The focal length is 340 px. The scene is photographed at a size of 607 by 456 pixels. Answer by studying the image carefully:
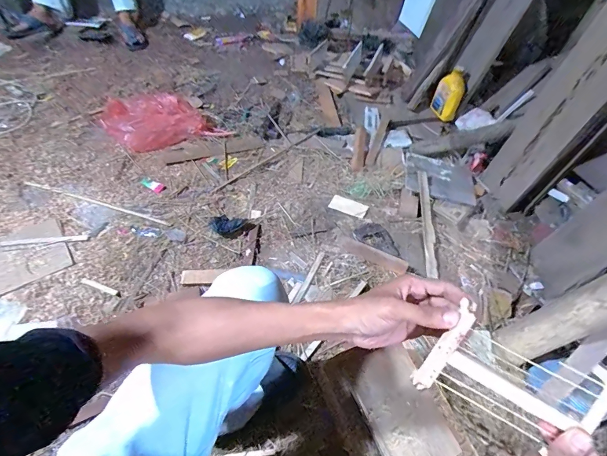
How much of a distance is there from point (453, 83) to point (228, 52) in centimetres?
103.1

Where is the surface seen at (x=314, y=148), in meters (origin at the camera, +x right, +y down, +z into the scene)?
(0.041, -0.302, 1.268)

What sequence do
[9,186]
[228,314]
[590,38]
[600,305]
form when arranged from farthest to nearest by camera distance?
[9,186] → [590,38] → [600,305] → [228,314]

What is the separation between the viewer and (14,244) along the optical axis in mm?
919

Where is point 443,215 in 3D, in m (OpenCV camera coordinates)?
(0.441, -0.040, 1.059)

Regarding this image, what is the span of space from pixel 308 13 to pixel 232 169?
112.2 centimetres

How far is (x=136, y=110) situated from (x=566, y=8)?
4.843ft

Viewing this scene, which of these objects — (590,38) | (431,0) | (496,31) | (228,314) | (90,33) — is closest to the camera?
(228,314)

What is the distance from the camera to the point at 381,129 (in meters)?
1.294

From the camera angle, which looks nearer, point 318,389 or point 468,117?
point 318,389

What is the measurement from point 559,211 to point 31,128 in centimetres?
172.8

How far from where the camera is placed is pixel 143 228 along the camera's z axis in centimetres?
100.4

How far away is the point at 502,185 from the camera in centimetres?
110.7

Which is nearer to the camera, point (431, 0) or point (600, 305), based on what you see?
point (600, 305)

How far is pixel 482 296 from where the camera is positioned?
924 millimetres

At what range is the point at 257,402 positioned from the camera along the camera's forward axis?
2.353 ft

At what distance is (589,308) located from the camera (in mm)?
645

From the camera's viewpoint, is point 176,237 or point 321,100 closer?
point 176,237

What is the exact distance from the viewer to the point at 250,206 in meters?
1.082

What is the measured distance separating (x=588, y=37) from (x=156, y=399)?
120.1 cm

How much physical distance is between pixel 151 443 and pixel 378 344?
29.2 cm

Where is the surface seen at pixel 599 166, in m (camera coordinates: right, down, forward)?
(0.857, -0.179, 0.970)

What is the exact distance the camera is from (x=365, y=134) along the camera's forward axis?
50.80 inches
